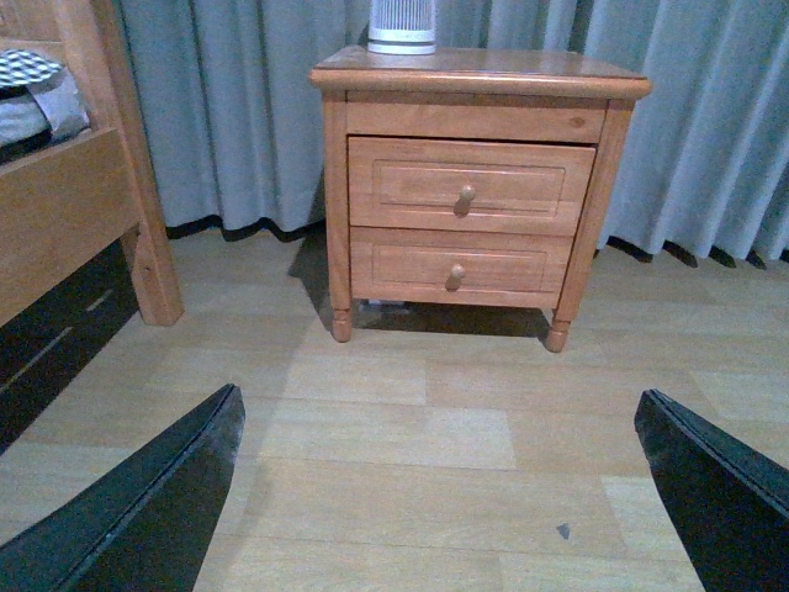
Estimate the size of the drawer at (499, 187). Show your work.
Actual size ≈ 35.5 cm
Endpoints: (350, 181), (585, 191)
Size in the image = √((585 − 350)² + (191 − 181)²) = 235 px
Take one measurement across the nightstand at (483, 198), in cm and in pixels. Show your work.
Actual size ≈ 42.9 cm
Endpoints: (325, 191), (607, 204)
Size in the image = √((607 − 325)² + (204 − 191)²) = 282 px
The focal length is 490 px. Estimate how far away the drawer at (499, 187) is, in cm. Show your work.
Depth = focal length × actual size ÷ size in the image = 490 × 35.5 ÷ 235 = 74.0 cm
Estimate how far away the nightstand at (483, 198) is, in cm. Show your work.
Depth = focal length × actual size ÷ size in the image = 490 × 42.9 ÷ 282 = 74.5 cm
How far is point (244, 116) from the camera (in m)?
1.06
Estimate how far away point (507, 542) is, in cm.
59.9
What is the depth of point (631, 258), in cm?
126.1
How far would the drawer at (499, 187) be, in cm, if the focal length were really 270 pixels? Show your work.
Depth = focal length × actual size ÷ size in the image = 270 × 35.5 ÷ 235 = 40.8 cm
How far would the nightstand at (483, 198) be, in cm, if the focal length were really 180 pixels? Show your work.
Depth = focal length × actual size ÷ size in the image = 180 × 42.9 ÷ 282 = 27.4 cm
